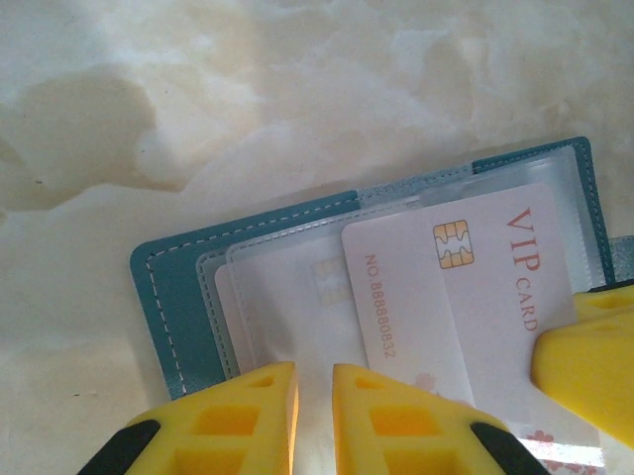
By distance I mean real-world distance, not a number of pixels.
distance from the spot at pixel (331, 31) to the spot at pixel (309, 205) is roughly 48 millimetres
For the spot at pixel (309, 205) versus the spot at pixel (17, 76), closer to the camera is the spot at pixel (17, 76).
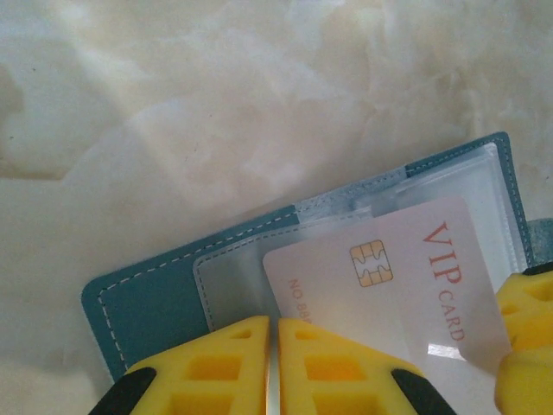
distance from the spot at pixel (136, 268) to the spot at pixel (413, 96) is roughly 109 millimetres
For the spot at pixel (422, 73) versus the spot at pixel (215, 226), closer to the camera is the spot at pixel (215, 226).
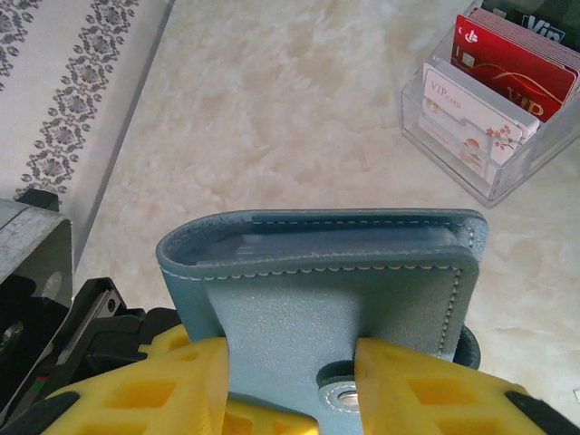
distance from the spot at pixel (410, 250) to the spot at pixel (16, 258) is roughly 95 millimetres
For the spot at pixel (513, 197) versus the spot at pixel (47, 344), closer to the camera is the spot at pixel (47, 344).
